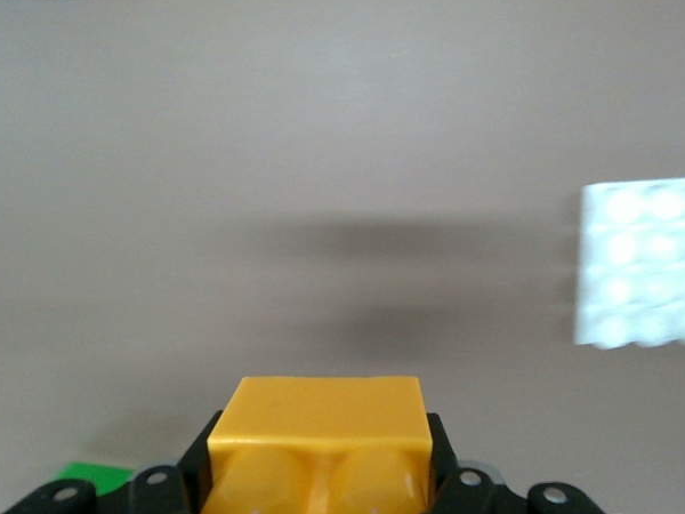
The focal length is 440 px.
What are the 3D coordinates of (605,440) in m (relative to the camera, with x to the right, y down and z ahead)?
(0.227, 0.158, 0.369)

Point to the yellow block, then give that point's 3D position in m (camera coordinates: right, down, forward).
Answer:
(317, 442), at (-0.007, 0.051, 0.121)

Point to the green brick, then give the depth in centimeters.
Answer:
(107, 476), 40.2 centimeters

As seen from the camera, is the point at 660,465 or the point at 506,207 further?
the point at 660,465

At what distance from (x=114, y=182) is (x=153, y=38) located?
109 mm

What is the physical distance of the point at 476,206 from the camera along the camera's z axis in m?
0.328

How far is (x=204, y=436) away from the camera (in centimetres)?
13.5

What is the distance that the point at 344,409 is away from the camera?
0.137 metres

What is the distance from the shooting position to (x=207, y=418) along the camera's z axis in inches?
15.43

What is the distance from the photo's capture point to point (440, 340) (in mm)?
357

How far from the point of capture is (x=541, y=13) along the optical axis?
11.54 inches

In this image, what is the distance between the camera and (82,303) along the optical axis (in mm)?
372

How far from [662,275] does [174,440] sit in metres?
0.426

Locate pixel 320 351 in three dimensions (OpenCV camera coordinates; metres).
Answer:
(-0.018, 0.078, 0.367)

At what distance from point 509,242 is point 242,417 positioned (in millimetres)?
262

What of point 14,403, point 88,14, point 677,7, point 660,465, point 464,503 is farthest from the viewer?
point 14,403

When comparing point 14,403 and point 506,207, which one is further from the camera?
point 14,403

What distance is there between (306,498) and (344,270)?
9.39 inches

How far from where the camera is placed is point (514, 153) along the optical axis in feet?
1.041
